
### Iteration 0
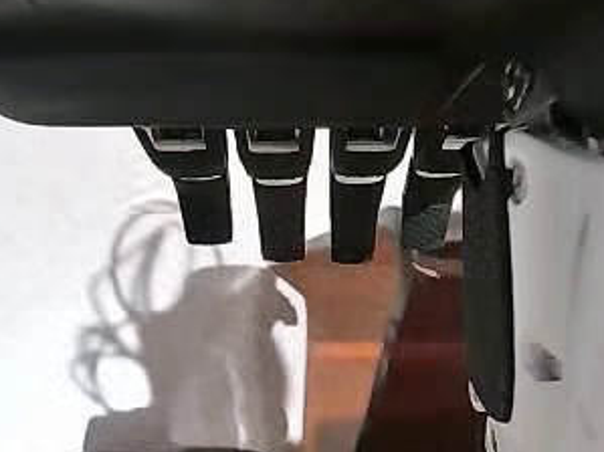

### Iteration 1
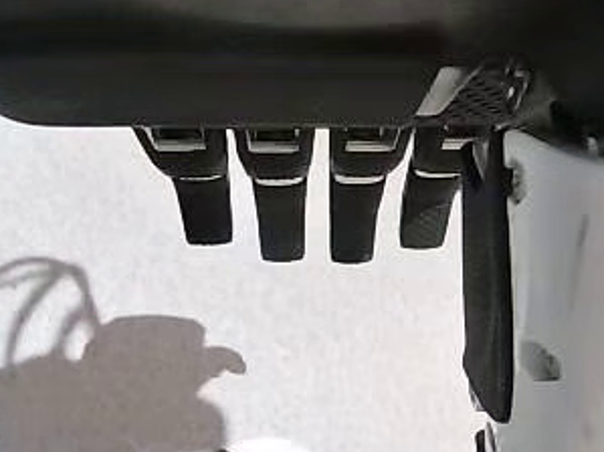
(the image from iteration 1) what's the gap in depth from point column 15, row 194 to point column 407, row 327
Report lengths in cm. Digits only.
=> 9.0
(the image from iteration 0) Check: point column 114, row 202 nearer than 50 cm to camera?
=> nope
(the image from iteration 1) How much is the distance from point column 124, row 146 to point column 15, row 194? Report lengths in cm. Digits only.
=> 9.2
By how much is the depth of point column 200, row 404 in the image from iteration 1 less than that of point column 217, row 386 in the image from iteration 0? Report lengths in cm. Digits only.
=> 8.7
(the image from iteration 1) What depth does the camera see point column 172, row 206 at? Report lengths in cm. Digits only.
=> 53.9
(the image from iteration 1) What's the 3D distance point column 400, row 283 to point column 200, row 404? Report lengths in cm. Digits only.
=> 21.6
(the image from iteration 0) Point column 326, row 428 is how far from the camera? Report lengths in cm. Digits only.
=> 58.5
